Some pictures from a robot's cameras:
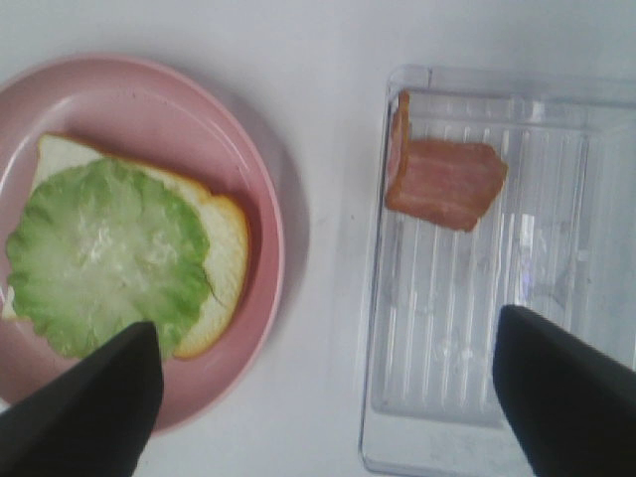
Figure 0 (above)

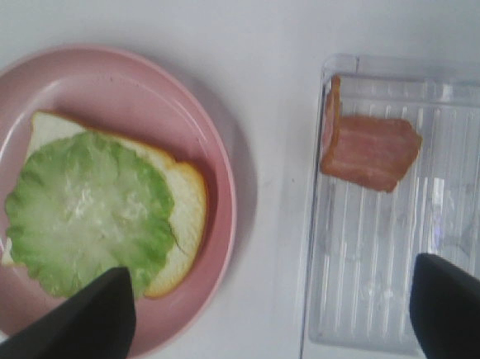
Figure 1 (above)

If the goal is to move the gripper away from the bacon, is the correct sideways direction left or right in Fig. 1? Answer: left
